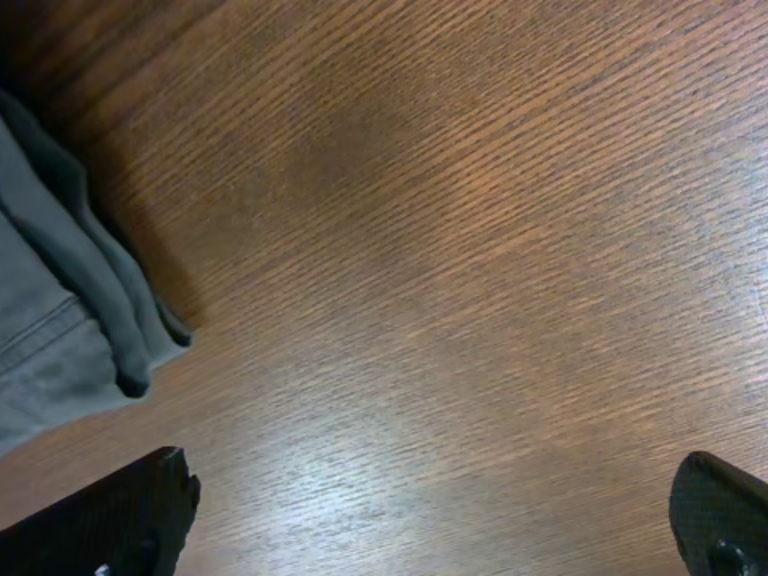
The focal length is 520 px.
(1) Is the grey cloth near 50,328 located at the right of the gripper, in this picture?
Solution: nope
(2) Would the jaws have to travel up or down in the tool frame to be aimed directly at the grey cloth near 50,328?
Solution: down
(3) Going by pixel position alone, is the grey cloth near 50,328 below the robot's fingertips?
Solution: nope
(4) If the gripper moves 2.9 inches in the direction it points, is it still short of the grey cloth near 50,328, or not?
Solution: yep
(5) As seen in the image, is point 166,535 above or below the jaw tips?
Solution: below
